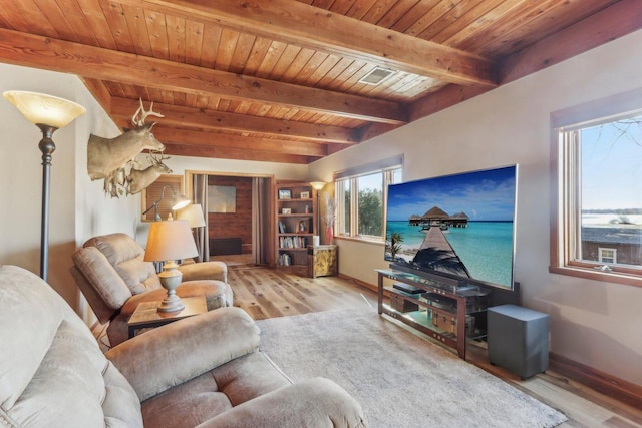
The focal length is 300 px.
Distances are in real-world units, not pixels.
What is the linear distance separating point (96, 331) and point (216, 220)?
5.41 meters

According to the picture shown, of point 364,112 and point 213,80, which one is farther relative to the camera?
point 364,112

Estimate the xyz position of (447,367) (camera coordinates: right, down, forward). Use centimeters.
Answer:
(96, 116, 225)

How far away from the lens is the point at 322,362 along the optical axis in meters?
2.34

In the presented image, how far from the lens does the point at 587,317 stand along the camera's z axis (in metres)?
2.07

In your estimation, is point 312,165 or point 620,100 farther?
point 312,165

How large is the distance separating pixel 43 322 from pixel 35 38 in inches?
99.1

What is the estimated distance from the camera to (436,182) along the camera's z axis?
9.25 feet

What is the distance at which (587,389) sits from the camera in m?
1.98

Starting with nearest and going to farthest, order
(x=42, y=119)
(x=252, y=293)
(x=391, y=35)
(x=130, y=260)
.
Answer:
(x=42, y=119)
(x=391, y=35)
(x=130, y=260)
(x=252, y=293)

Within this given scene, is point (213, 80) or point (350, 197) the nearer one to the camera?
point (213, 80)

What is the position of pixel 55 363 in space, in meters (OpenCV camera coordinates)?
(-0.70, 0.40, 0.78)

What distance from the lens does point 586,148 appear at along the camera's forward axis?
7.06 feet

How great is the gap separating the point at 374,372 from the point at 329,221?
3.50 m

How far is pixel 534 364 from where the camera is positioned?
209 cm

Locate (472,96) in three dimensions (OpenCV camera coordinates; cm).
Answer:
(148, -114, 288)

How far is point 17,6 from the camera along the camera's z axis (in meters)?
1.92

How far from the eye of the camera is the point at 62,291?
2541 millimetres

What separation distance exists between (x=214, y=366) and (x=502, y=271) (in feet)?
6.73

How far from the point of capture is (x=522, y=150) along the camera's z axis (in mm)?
2473

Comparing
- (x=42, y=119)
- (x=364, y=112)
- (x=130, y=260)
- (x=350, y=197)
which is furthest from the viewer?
(x=350, y=197)

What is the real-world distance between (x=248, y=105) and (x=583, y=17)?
3.22 metres

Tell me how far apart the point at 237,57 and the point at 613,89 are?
109 inches
